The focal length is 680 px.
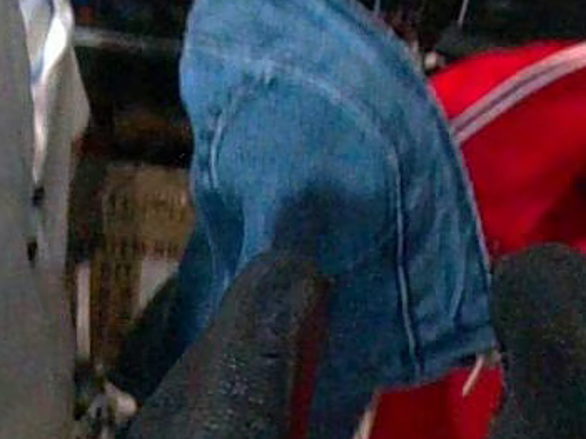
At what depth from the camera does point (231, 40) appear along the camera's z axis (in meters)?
0.225

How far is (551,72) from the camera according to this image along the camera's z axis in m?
0.274

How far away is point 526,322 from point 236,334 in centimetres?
3.6

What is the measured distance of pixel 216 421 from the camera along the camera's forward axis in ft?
0.207

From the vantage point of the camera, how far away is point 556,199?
11.92 inches

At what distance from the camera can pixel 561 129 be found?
0.279 metres

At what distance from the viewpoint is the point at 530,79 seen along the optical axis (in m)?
0.277

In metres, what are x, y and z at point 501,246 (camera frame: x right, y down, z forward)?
(0.095, 0.012, 0.299)

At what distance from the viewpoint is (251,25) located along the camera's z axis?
22.5 centimetres

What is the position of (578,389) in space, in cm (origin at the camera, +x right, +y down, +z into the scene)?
(3.0, 1.8, 6.8)

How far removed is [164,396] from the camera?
0.067 metres

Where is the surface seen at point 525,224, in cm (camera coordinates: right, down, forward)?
(10.7, 0.3, 30.0)

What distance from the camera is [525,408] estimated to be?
0.082 m
